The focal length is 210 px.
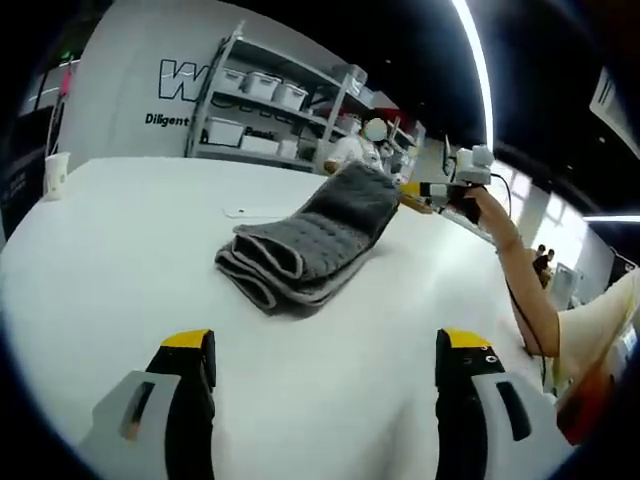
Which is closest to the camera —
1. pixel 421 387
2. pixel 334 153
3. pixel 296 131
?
pixel 421 387

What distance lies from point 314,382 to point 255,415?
52 millimetres

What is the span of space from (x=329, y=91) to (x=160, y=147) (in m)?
2.331

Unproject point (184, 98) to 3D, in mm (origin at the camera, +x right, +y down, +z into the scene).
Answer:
(-1511, -1531, 1526)

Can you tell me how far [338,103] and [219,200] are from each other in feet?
8.180

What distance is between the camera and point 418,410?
11.7cm

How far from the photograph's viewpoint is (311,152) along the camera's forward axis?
9.904 ft

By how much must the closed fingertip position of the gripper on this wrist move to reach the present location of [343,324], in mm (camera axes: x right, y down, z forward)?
(22, 32, 72)

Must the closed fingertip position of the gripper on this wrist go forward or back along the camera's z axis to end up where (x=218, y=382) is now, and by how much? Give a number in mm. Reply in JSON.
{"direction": "back", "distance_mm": 22}

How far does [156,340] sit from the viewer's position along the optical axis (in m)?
0.105

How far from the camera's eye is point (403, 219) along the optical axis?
81.4cm

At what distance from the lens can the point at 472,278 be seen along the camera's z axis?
45.5 centimetres

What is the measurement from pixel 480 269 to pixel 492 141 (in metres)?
4.651

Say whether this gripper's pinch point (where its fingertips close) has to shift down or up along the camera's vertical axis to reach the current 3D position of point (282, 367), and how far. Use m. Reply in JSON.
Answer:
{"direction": "down", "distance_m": 0.043}

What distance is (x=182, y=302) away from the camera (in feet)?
0.486

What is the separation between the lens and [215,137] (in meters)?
1.762

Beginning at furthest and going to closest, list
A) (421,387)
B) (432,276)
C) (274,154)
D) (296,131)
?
(296,131) → (274,154) → (432,276) → (421,387)

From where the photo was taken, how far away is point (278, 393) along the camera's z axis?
0.368ft

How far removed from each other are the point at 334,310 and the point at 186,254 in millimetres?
178

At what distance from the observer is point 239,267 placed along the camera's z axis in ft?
0.669

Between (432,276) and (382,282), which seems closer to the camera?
(382,282)

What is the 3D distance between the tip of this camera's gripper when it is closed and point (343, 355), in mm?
62

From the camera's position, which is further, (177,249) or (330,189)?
(330,189)

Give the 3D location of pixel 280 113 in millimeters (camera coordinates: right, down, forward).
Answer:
(-588, -1705, 2451)

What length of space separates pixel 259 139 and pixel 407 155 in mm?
3412

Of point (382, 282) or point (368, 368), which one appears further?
point (382, 282)

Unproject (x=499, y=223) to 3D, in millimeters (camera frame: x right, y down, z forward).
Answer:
(300, -28, 269)
